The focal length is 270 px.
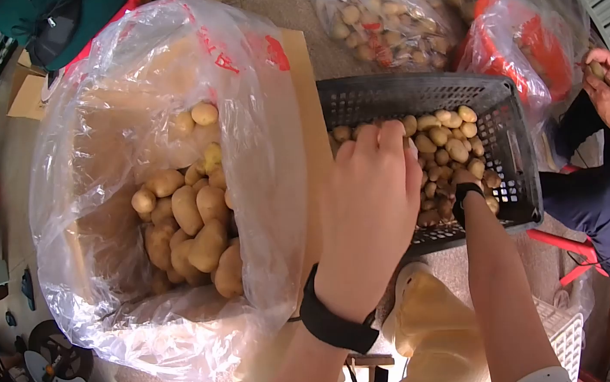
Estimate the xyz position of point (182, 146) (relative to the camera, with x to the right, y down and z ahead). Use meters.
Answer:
(-0.240, -0.091, 0.480)

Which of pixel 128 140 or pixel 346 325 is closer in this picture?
pixel 346 325

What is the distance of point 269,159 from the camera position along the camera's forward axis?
27.6 centimetres

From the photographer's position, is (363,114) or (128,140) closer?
(128,140)

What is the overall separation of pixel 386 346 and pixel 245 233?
25.50 inches

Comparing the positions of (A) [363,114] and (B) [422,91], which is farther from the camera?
(A) [363,114]

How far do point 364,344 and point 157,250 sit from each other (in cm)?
37.9

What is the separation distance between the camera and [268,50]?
298mm

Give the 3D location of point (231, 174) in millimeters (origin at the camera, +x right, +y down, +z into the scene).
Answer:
(-79, -18, 277)

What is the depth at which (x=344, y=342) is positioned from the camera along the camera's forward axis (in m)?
0.16

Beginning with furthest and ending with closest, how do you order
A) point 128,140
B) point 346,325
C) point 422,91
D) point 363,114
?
point 363,114, point 422,91, point 128,140, point 346,325

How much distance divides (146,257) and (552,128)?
3.936ft

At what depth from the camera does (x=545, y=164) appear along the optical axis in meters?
0.66

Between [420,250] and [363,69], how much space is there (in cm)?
57.1

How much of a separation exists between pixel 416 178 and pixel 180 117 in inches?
17.56

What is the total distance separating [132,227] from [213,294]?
0.24 metres

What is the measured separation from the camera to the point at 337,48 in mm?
750

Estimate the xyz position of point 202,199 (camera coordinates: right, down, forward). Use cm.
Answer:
(-15.3, 0.9, 37.7)

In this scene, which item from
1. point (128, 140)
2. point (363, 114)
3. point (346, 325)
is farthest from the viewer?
point (363, 114)

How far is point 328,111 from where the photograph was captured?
1.911 feet

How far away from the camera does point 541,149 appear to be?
26.21 inches

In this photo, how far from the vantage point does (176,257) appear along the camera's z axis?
0.36 m

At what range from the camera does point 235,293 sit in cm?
31.4
